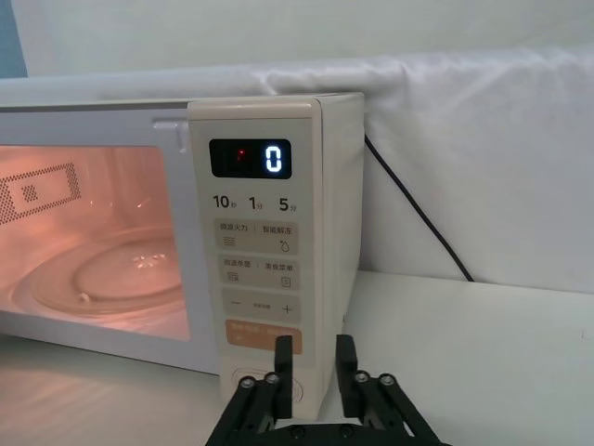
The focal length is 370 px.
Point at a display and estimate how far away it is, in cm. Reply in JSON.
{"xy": [236, 158], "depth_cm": 22.5}
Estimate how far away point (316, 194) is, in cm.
22.2
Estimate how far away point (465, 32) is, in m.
0.515
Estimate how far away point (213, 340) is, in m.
0.314
